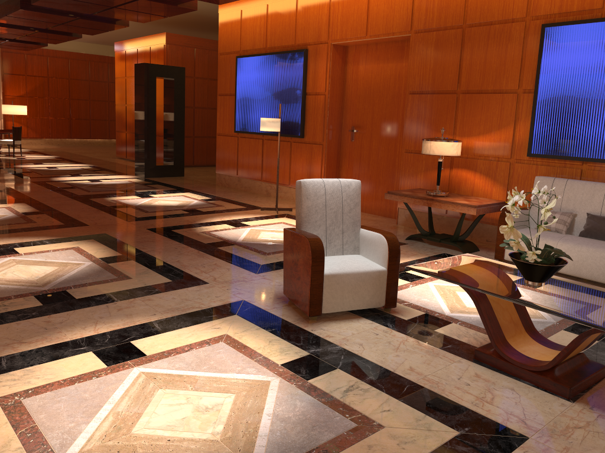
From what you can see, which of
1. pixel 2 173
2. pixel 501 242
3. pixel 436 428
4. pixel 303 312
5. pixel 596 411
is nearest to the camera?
pixel 436 428

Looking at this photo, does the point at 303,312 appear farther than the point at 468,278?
Yes

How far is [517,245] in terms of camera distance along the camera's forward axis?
2.92 meters

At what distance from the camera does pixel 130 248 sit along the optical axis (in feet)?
18.1

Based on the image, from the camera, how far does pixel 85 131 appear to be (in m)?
21.9

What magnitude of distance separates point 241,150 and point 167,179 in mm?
2398

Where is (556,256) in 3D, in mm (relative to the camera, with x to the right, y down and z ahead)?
(1502, 300, 3092)

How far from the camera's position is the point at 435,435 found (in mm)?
2428

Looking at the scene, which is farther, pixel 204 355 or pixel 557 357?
pixel 204 355

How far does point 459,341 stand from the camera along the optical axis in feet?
11.5

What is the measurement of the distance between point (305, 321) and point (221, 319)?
1.95ft

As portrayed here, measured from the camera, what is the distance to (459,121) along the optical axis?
21.7ft

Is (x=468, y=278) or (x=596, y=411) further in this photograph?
(x=468, y=278)

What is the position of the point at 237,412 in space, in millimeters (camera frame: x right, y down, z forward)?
(-314, 1007, 2542)

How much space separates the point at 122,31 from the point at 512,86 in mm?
15478

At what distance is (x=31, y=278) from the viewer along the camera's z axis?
4.42 m

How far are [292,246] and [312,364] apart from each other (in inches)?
42.5

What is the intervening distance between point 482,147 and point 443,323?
326cm

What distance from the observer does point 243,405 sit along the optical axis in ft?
8.55

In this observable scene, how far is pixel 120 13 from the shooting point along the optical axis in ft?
32.7

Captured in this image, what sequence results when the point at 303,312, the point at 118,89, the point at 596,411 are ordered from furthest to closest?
the point at 118,89 → the point at 303,312 → the point at 596,411

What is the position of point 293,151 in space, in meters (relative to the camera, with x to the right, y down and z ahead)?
(-0.16, -0.94, 9.07)

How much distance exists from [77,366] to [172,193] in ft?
22.2
